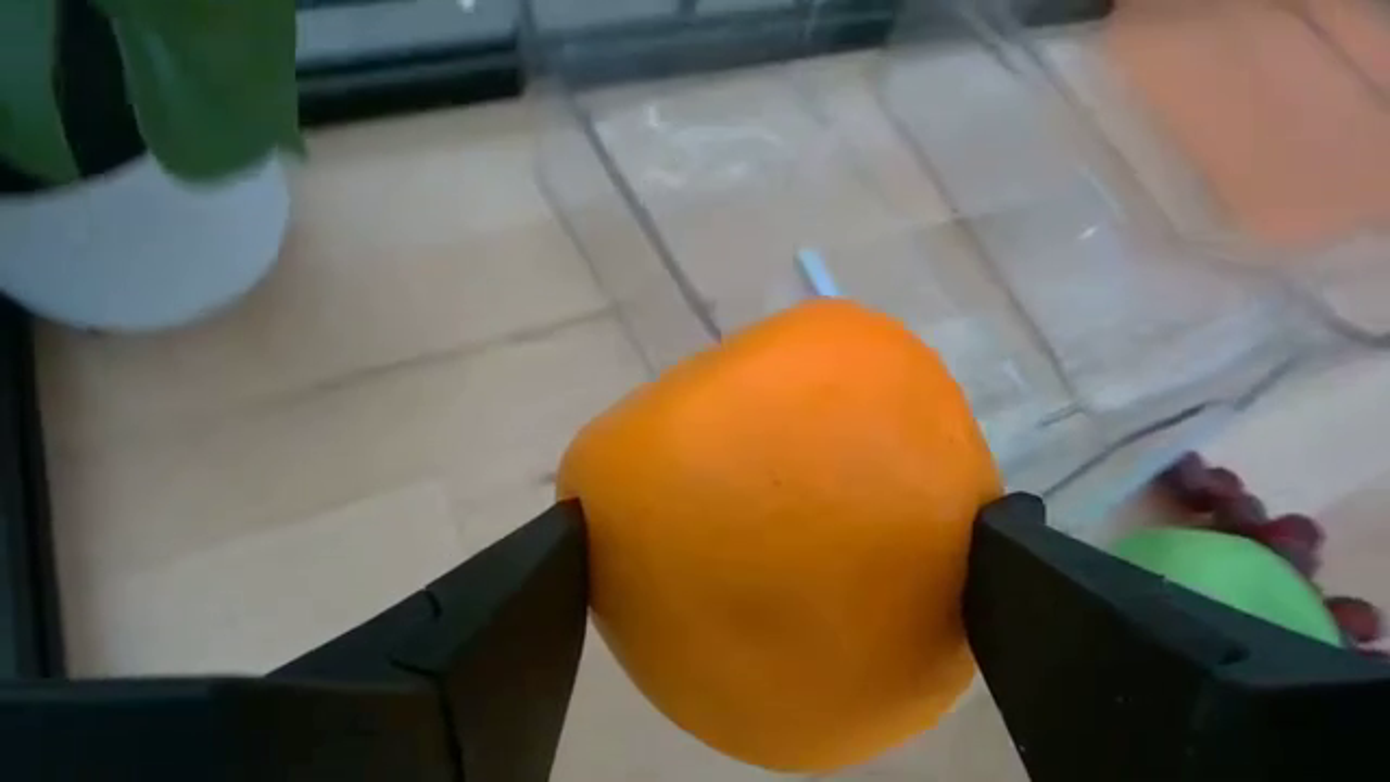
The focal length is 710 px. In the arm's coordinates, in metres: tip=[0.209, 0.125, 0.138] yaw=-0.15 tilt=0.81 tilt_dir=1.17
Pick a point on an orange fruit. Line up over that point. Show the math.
Orange fruit: at (774, 533)
Spot straight below the gripper: (765, 521)
Error right in the picture ≈ -0.005 m
Error up in the picture ≈ -0.007 m
Picture right, in the arm's axes = (cos(yaw), sin(yaw)) = (cos(-0.15), sin(-0.15)) = (0.989, -0.149)
Picture up, in the arm's axes = (-sin(yaw), cos(yaw)) = (0.149, 0.989)
Move = error right · picture right + error up · picture up = -0.005 · (0.989, -0.149) + (-0.007) · (0.149, 0.989) = (-0.006, -0.006) m
New position = tip + move = (0.209, 0.125) + (-0.006, -0.006) = (0.203, 0.119) m
Length of the move = √((-0.006)² + (-0.006)²) = 0.008 m
Lined up to begin with (within 0.02 m)? 0.008 < 0.02, so yes
